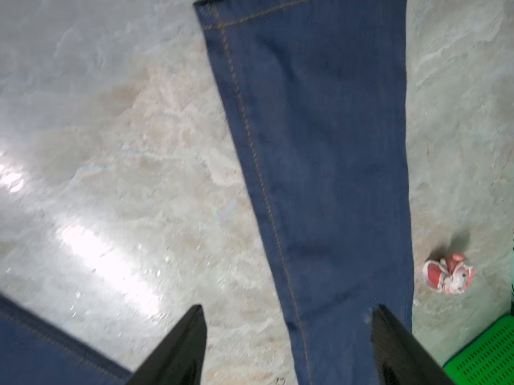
In a top-to-bottom list of what's in the photo, would the denim @ (306,36) be placed ahead of the small pink toy @ (449,274)?
yes

Suppose the denim @ (306,36) leans over sideways onto the small pink toy @ (449,274). Which side of the denim @ (306,36) should be propped, left or right, camera's view?
right

If this image loads line by line from the bottom up, which of the small pink toy @ (449,274) or the denim @ (306,36) appears on screen first?
the small pink toy

